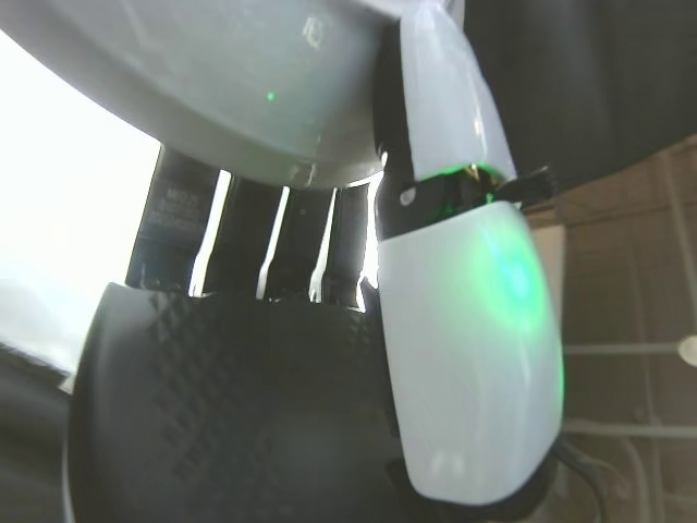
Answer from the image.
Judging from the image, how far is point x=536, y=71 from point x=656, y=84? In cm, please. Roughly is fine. 27 cm
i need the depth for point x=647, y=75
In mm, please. 778 mm
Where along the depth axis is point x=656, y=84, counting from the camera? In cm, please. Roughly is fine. 79 cm
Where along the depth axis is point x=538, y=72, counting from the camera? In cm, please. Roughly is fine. 82 cm
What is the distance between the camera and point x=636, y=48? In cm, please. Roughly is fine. 75 cm
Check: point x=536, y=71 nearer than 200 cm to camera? yes
